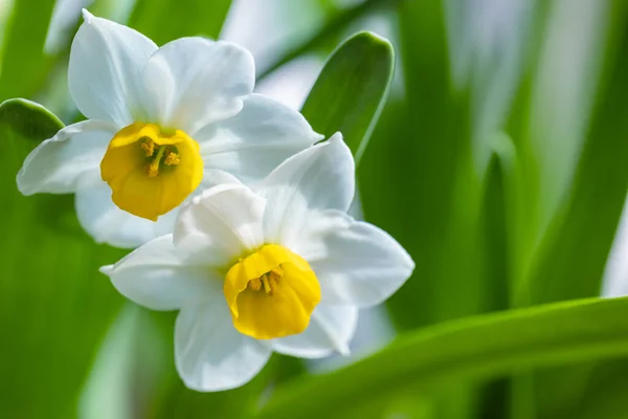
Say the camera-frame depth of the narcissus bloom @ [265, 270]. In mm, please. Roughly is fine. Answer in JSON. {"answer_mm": 120}
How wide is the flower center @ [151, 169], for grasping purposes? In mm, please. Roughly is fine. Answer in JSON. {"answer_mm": 12}
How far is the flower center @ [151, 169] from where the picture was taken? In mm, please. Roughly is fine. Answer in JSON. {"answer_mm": 119}
